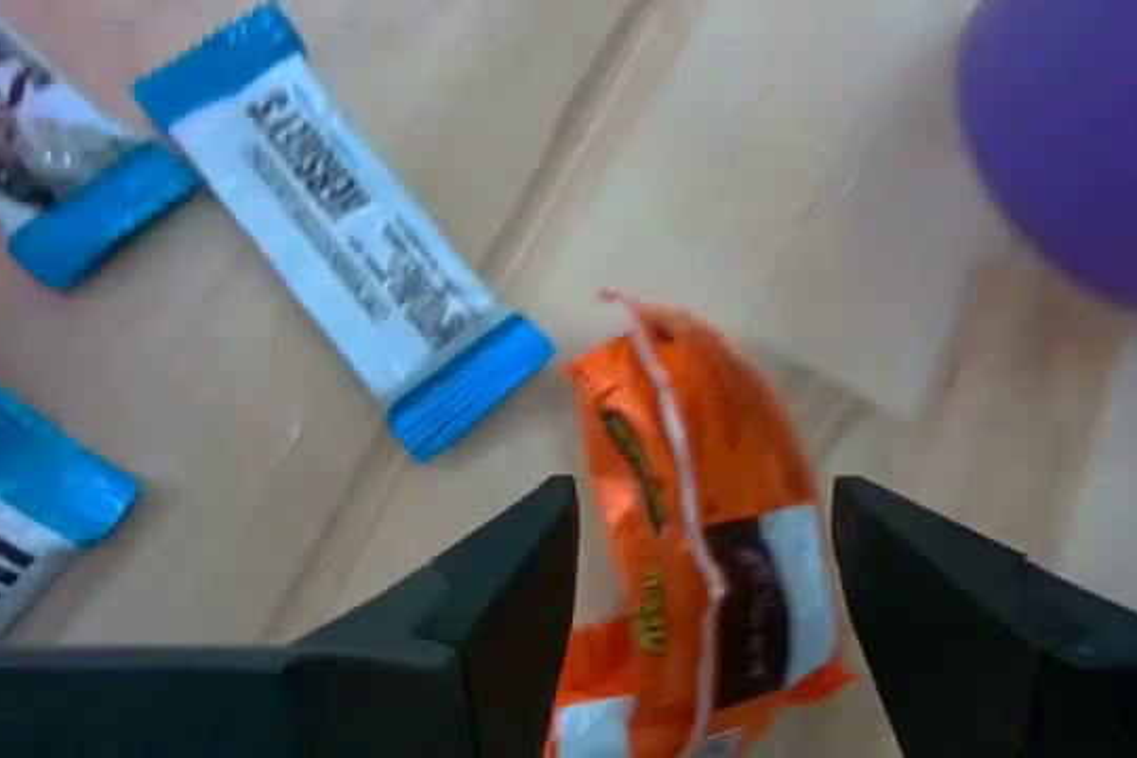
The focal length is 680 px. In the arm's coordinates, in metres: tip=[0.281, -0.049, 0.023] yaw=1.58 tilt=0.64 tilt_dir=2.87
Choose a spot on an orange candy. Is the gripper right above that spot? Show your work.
Orange candy: pixel (691, 550)
Going straight down, the gripper lands at: (705, 505)
Gap right in the image ≈ -0.002 m
Gap up in the image ≈ -0.007 m
Image right, in the arm's axes = (cos(yaw), sin(yaw)) = (cos(1.58), sin(1.58)) = (-0.009, 1.000)
Image up, in the arm's axes = (-sin(yaw), cos(yaw)) = (-1.000, -0.009)
Move = gap right · image right + gap up · image up = -0.002 · (-0.009, 1.000) + (-0.007) · (-1.000, -0.009) = (0.007, -0.002) m
Target = tip + move = (0.281, -0.049) + (0.007, -0.002) = (0.288, -0.051) m
Length of the move = √(0.007² + (-0.002)²) = 0.007 m
Lined up (within 0.02 m)? 0.007 < 0.02, so yes
